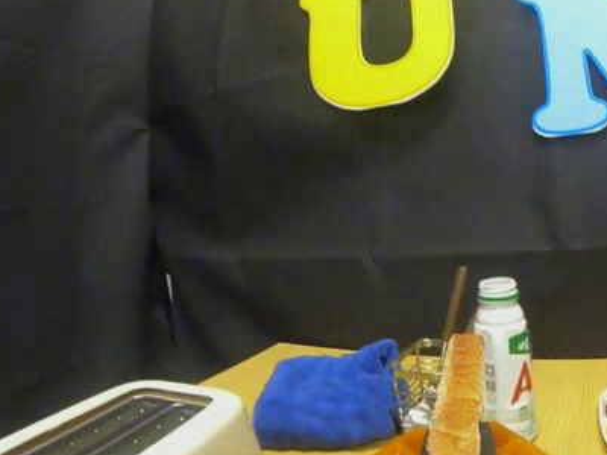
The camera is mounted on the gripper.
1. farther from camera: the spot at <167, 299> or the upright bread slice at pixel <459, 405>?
The spot at <167, 299>.
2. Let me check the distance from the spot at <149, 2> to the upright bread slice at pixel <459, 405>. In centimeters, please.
Around 126.1 centimeters.
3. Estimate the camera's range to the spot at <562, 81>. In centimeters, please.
Around 59.0 centimeters.
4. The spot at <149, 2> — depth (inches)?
Around 42.6 inches.
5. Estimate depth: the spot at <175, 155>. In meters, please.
Around 1.075 meters.
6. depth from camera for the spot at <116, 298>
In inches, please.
Around 41.5 inches.
